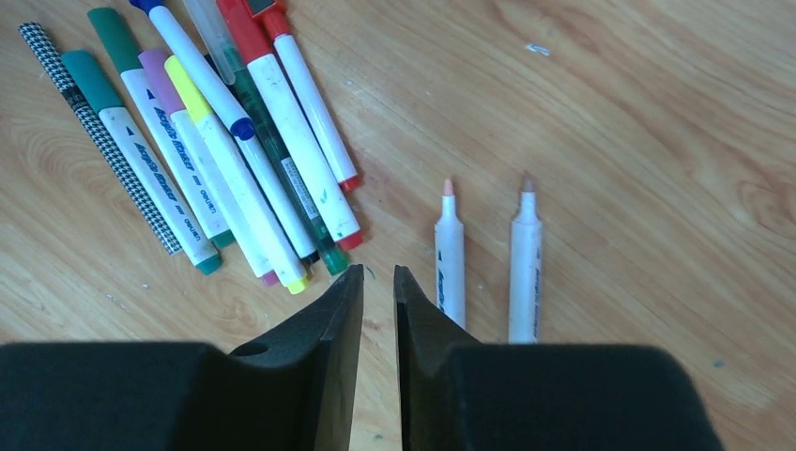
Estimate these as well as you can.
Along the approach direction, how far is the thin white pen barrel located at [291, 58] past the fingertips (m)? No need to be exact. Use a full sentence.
The forward offset of the thin white pen barrel located at [291, 58] from the gripper's fingertips along the tool axis is 0.08 m.
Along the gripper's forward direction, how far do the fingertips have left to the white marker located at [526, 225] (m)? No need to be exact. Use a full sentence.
The forward distance from the fingertips along the gripper's pointing direction to the white marker located at [526, 225] is 0.03 m.
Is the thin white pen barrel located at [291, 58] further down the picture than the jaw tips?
No.
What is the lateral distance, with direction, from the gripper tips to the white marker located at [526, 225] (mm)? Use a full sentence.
Relative to the jaws, the side-to-side position of the white marker located at [526, 225] is 62 mm to the right.
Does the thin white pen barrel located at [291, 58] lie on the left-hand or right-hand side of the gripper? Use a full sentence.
To reach the thin white pen barrel located at [291, 58], the hand has to go left.
